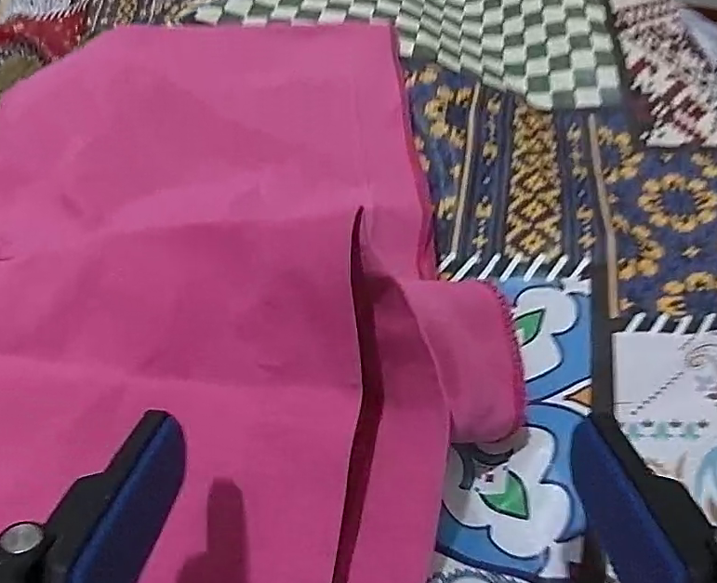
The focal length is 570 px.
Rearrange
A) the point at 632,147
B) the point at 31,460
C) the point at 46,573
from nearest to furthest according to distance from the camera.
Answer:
the point at 46,573
the point at 31,460
the point at 632,147

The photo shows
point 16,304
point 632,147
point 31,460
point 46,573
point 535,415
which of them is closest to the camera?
point 46,573

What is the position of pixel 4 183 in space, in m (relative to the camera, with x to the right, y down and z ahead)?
(-0.172, -0.051, 0.237)

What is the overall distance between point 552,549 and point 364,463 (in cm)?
7.8

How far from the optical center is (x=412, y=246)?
23.2 centimetres

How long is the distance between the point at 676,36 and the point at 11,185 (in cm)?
41.3

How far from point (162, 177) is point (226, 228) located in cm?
9.9

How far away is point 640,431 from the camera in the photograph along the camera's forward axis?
17.3cm

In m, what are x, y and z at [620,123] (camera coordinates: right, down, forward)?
(0.147, -0.094, 0.290)

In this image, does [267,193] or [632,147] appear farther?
[632,147]

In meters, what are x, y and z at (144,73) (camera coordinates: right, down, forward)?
(-0.110, -0.110, 0.264)

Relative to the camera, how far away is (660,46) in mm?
312

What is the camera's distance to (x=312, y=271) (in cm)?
14.3

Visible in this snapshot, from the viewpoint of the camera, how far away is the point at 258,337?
0.483ft

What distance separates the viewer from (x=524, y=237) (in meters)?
0.25

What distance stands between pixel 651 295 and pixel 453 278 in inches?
3.41

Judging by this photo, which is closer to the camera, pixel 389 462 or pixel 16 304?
pixel 389 462

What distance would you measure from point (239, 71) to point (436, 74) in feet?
0.35

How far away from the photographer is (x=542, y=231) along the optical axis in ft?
0.82

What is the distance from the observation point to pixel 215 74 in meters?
0.27

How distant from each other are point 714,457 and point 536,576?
7.1 cm

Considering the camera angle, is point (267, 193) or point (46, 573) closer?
point (46, 573)

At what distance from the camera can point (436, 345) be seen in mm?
148
